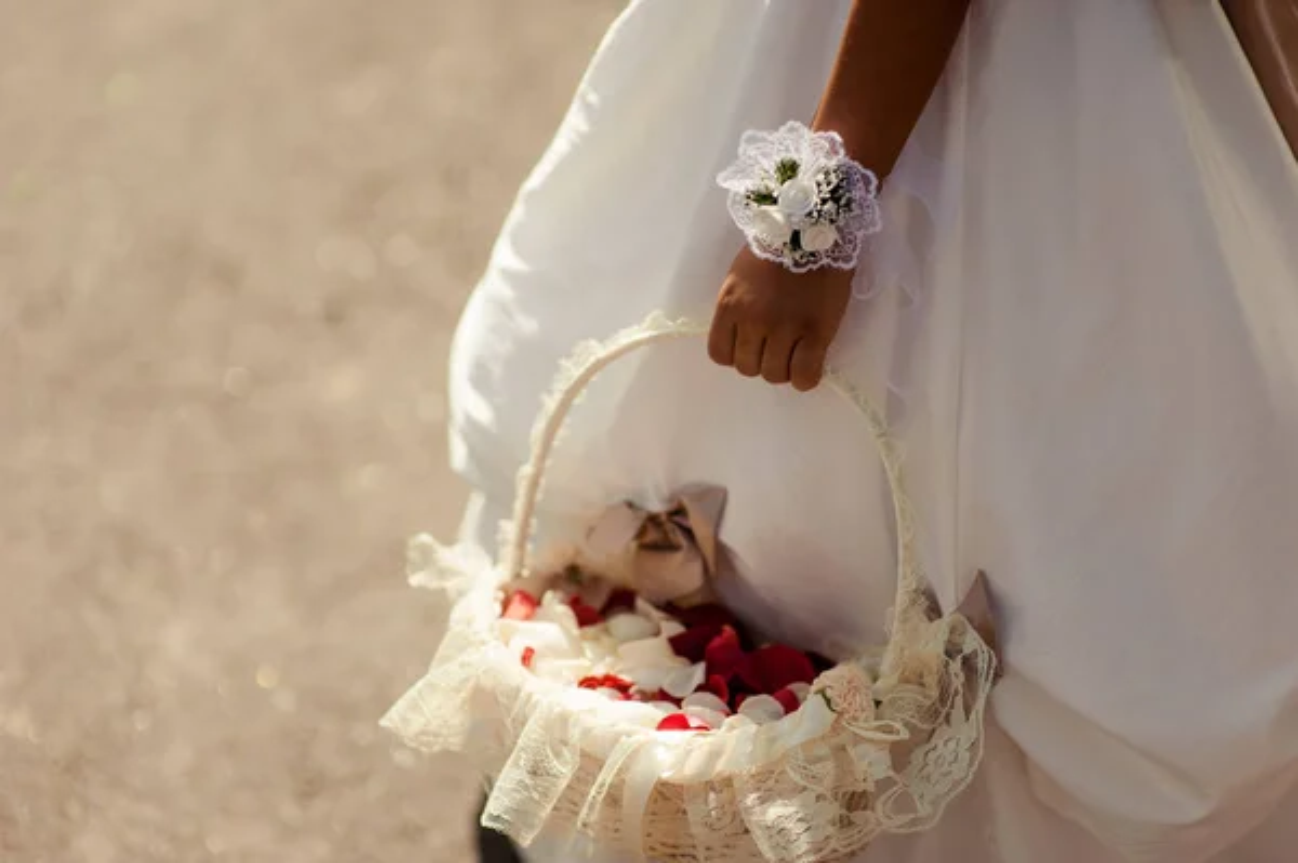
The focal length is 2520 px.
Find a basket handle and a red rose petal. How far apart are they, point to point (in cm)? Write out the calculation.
Basket handle: at (671, 332), depth ≈ 123.6 cm
Red rose petal: at (775, 669), depth ≈ 127.4 cm
Gap in the image plane ≈ 17.7 cm
Depth gap = 127.4 - 123.6 = 3.8 cm
Straight-line distance = √(gap in the image plane² + depth gap²) = √(17.7² + 3.8²) = 18.1 cm
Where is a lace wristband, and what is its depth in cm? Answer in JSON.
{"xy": [801, 197], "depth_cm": 117.8}
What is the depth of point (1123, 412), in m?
1.180
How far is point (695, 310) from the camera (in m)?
1.260
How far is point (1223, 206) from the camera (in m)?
1.170
